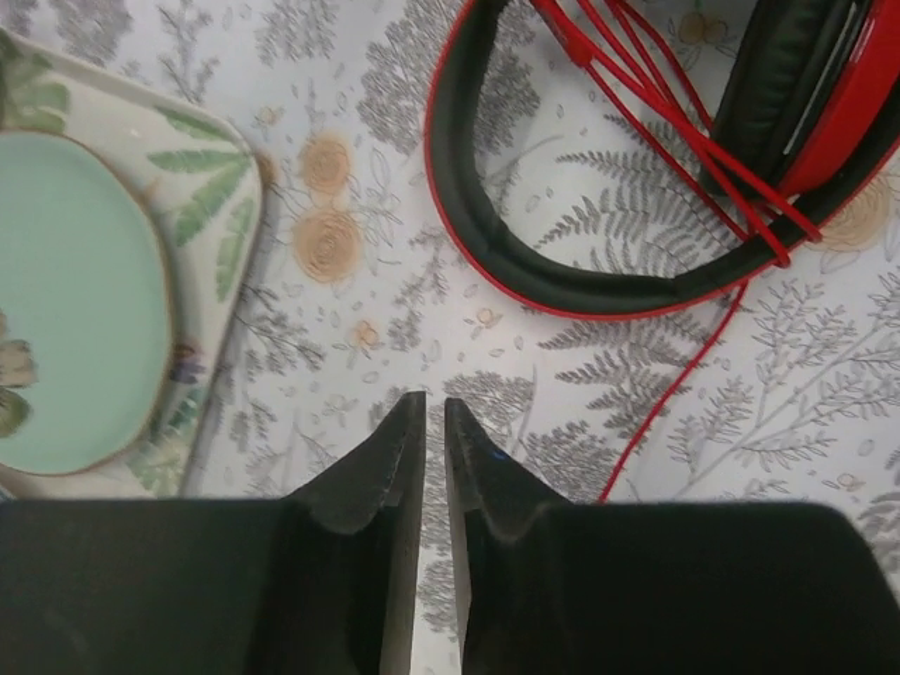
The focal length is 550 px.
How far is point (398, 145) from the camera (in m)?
0.277
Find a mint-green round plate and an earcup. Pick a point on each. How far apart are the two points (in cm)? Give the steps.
Mint-green round plate: at (86, 308), depth ≈ 31.8 cm
Earcup: at (792, 38), depth ≈ 15.8 cm
Gap in the image plane ≈ 31.5 cm
Depth gap = 31.8 − 15.8 = 16.0 cm
Total distance = √(gap in the image plane² + depth gap²) = √(31.5² + 16.0²) = 35.3 cm
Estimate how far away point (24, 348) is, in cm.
33.3
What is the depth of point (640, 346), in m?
0.259
